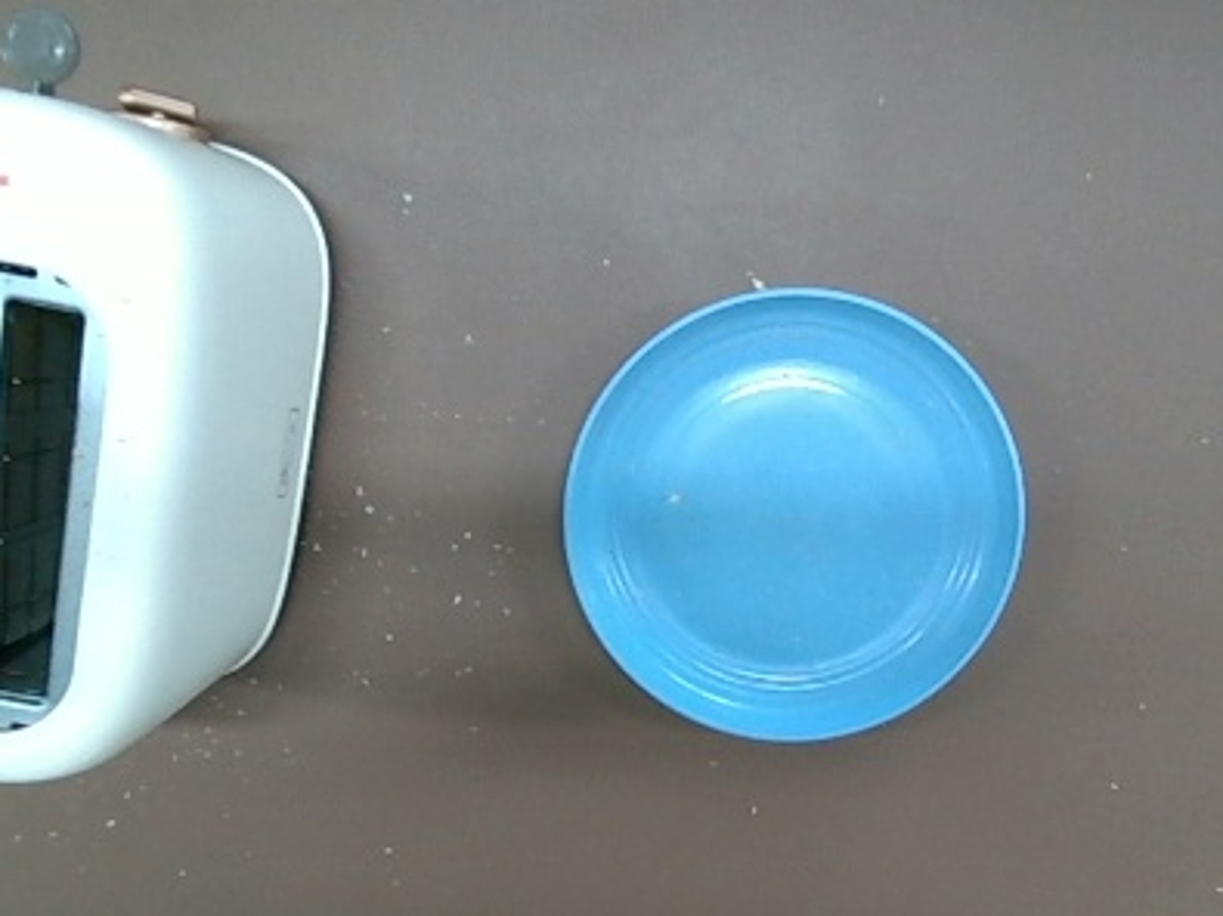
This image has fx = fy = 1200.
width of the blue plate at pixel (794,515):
198 mm
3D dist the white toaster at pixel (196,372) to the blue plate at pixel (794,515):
260 mm
